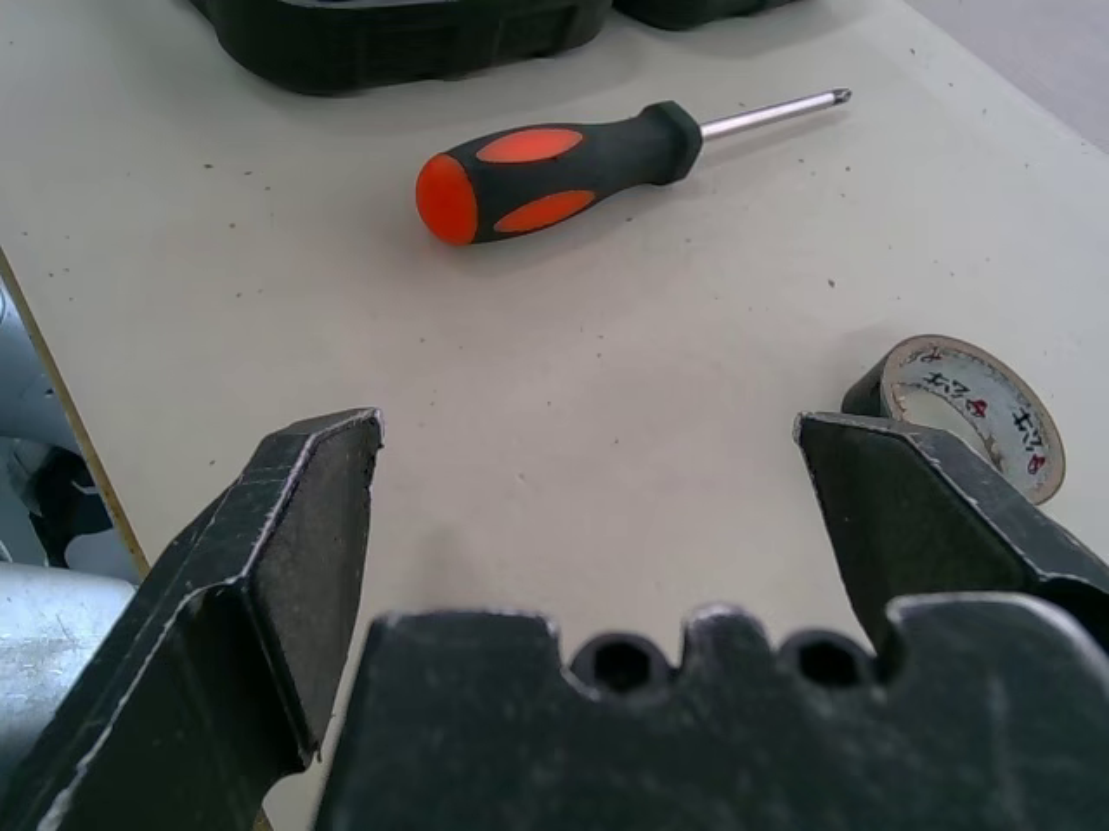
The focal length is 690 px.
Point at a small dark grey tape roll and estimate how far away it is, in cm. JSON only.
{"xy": [959, 400], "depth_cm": 18.9}
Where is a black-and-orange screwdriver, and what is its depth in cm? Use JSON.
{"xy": [572, 158], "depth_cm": 18.2}
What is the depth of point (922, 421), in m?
0.19
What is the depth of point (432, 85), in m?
0.22
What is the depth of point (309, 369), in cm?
15.3
